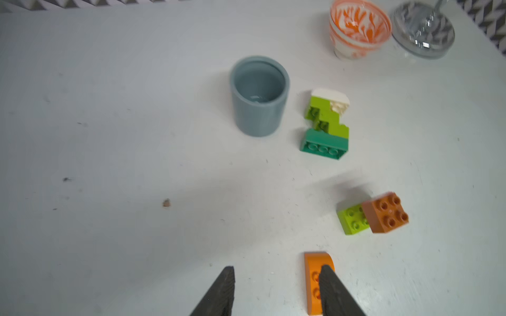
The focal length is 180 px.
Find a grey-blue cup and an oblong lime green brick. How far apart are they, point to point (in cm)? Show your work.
Grey-blue cup: at (259, 77), depth ≈ 24.9 cm
Oblong lime green brick: at (354, 222), depth ≈ 23.2 cm
Offset across the image ≈ 22.3 cm
Depth offset = 24.9 − 23.2 = 1.7 cm
Straight-line distance = √(offset across the image² + depth offset²) = √(22.3² + 1.7²) = 22.4 cm
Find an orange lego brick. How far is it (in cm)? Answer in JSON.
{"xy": [387, 216], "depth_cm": 18.1}
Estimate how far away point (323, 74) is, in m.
0.339
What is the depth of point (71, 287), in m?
0.192
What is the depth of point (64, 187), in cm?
22.4
